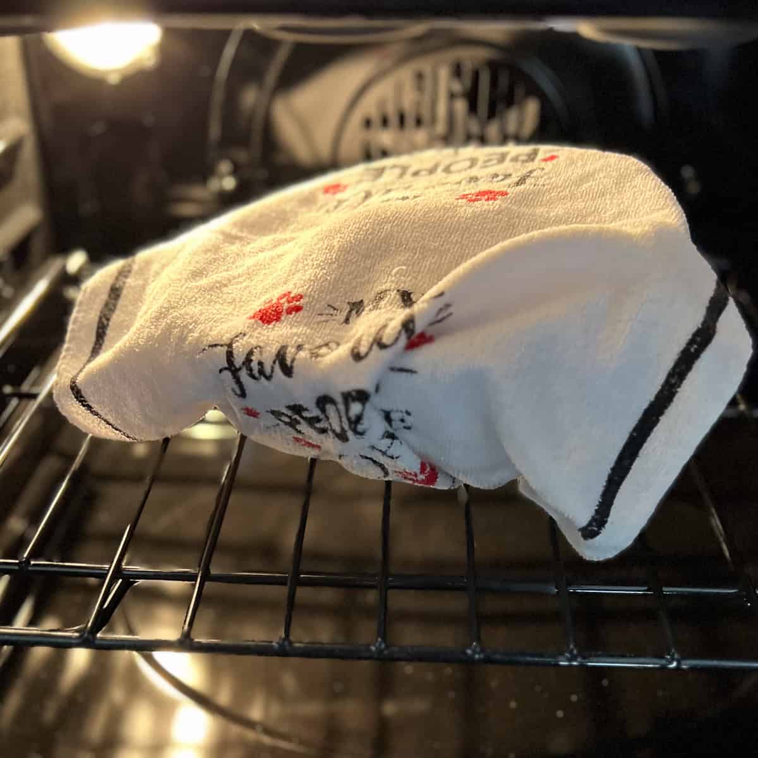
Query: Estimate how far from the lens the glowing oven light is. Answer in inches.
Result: 32.4 inches
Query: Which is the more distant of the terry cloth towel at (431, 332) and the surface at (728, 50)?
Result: The surface at (728, 50)
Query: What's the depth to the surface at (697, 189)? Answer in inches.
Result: 33.8 inches
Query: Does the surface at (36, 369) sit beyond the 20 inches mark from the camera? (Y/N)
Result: Y
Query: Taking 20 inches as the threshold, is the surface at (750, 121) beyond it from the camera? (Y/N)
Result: Y
